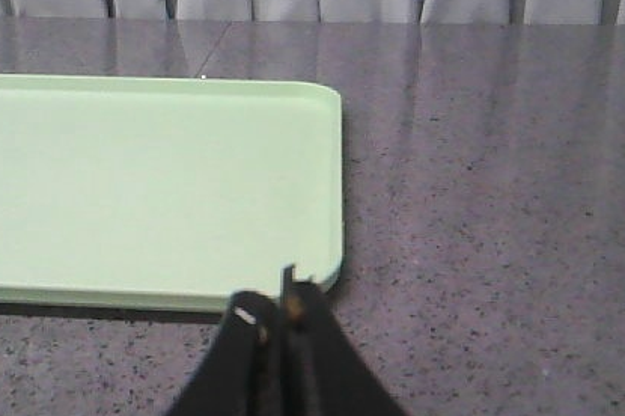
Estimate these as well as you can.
need to line the fingers up with the tray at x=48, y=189, which way, left or right?
Answer: Left
How far forward along the tool axis does the tray sit relative to the gripper's fingertips in centimetres?
Answer: 25.7 cm
